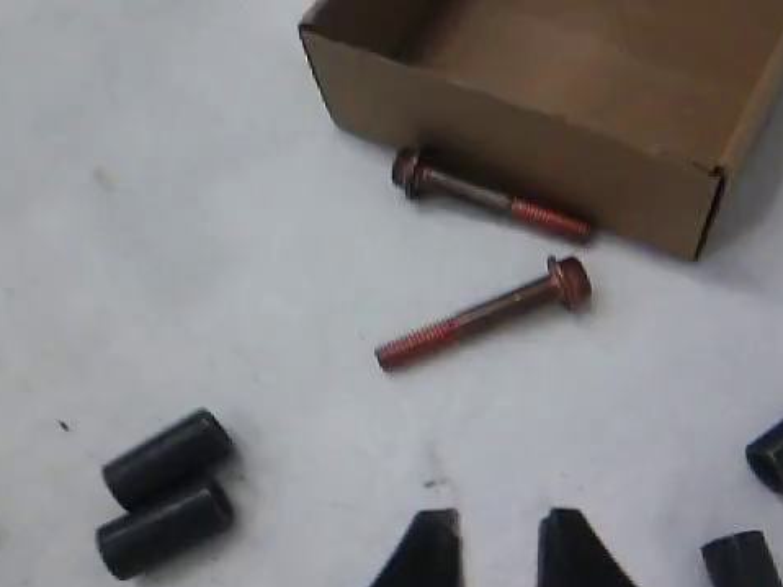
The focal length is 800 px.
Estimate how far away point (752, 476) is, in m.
0.25
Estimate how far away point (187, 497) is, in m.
0.23
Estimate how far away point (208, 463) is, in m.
0.24
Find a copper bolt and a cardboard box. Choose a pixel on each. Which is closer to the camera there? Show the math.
Copper bolt: pixel (568, 285), depth ≈ 26.1 cm
Cardboard box: pixel (621, 110), depth ≈ 30.8 cm
Compare the depths: 26.1 < 30.8
Answer: copper bolt
